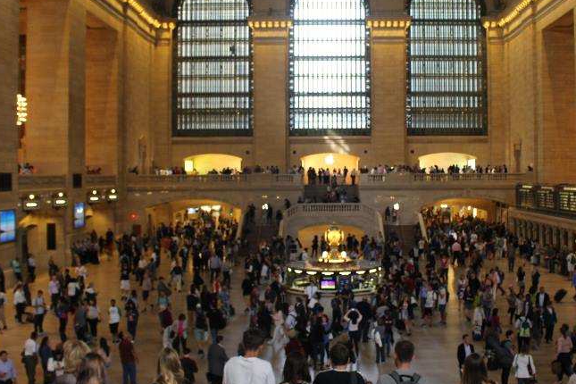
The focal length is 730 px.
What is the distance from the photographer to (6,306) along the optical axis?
2017 cm

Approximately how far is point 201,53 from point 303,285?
2674 centimetres

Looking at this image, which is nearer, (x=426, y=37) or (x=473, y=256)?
(x=473, y=256)

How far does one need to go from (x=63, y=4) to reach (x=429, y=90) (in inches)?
903

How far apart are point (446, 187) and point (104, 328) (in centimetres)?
2197

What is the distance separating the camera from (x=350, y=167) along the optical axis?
1791 inches

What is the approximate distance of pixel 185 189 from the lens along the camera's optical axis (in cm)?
3700

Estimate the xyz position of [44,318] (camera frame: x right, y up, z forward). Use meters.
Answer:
(-5.98, -3.10, 18.42)

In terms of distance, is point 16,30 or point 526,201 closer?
point 16,30

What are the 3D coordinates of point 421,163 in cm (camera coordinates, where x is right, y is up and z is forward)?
(842, 177, 4513)

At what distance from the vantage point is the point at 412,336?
15.7m

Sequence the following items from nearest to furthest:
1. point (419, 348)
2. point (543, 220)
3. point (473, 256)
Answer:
point (419, 348) < point (473, 256) < point (543, 220)

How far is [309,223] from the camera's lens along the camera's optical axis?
31217 mm

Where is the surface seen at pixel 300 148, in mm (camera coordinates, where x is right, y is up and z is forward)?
(766, 2614, 43677)

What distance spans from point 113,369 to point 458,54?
34.5 meters

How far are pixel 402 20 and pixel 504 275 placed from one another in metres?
23.2

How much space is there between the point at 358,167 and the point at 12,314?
92.0ft

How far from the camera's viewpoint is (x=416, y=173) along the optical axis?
35.7 m

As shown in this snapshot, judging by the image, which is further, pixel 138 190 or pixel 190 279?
pixel 138 190

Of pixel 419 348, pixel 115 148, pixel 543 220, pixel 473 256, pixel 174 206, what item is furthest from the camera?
pixel 174 206

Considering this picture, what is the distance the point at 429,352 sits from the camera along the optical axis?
14.2 metres

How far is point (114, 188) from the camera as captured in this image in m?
34.9

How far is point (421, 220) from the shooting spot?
32.6 metres
